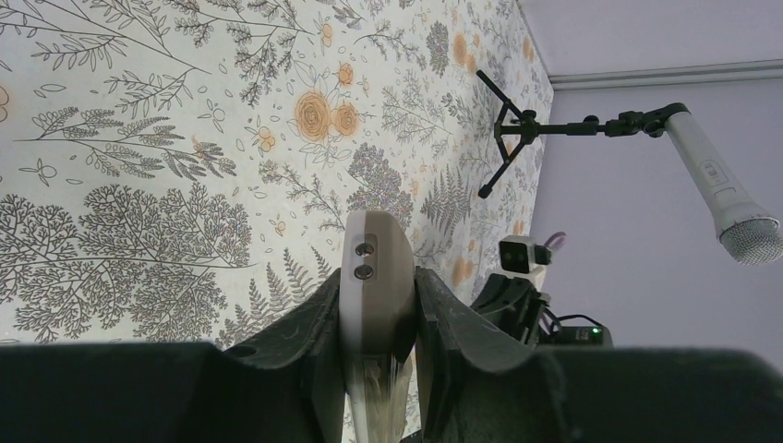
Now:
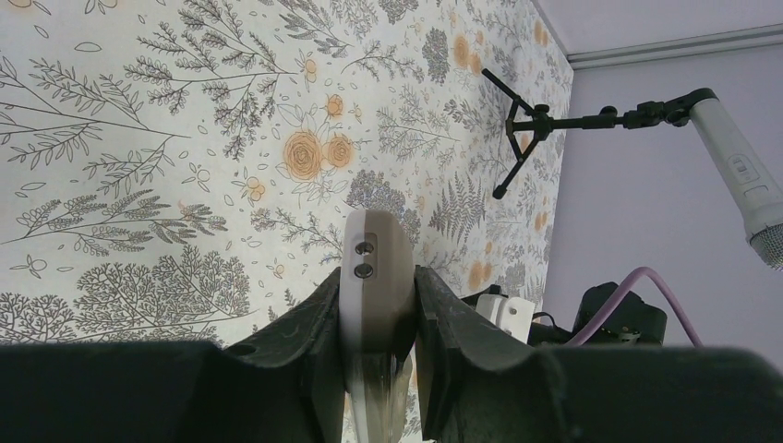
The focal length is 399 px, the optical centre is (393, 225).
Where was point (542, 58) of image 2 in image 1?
[528, 73]
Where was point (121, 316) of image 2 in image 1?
[124, 243]
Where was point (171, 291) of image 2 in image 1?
[175, 227]
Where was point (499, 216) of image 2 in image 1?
[483, 216]
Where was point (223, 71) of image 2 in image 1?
[248, 16]
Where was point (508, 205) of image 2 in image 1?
[491, 207]
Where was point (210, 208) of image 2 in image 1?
[222, 149]
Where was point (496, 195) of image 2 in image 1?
[481, 194]
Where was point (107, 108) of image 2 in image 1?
[135, 25]
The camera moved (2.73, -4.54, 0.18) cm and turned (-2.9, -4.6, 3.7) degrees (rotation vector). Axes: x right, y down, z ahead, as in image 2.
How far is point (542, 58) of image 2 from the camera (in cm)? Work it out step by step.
Same point in image 1: (528, 73)
Lens distortion: small
Corrected for the turn = (528, 73) rotated by (2.9, 4.6, -3.7) degrees = (557, 34)
Parallax in y = 34 - 58 = -24 px
Pixels from centre = 34 - 225 = -191 px
Depth = (focal length × move down - pixels from centre × move ahead) / parallax = (399 × (-4.54) - (-191) × 0.18) / (-24) = (-1811.46 - (-34.38)) / (-24) = -1777.08 / (-24) = 74.0 cm
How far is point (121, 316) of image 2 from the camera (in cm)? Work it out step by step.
Same point in image 1: (124, 243)
Lens distortion: small
Corrected for the turn = (124, 243) rotated by (2.9, 4.6, -3.7) degrees = (170, 238)
Parallax in y = 238 - 316 = -78 px
Pixels from centre = 238 - 225 = 13 px
Depth = (focal length × move down - pixels from centre × move ahead) / parallax = (399 × (-4.54) - 13 × 0.18) / (-78) = (-1811.46 - 2.34) / (-78) = -1813.8 / (-78) = 23.3 cm
